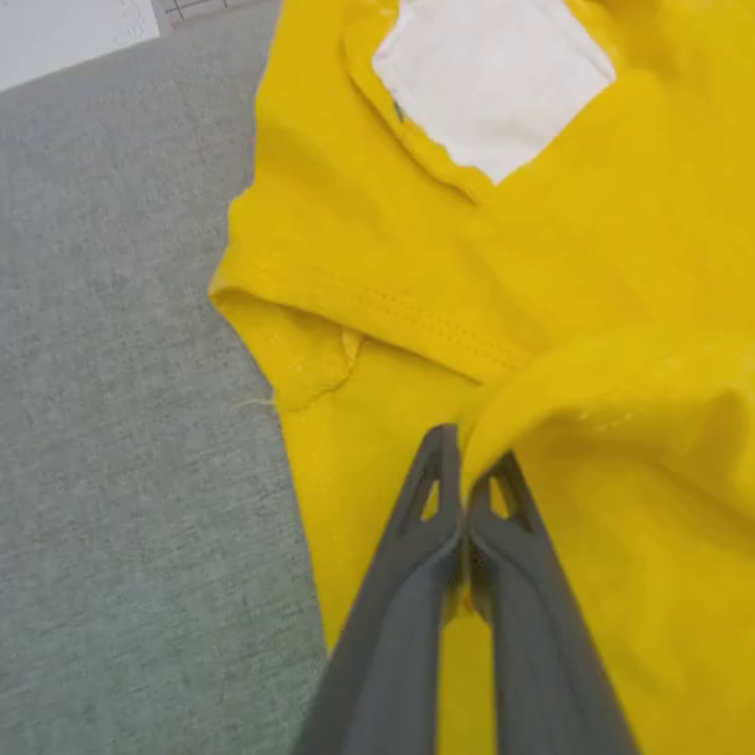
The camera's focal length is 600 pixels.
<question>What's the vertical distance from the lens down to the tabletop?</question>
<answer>12.8 cm</answer>
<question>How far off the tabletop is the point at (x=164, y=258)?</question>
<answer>0.0 cm</answer>
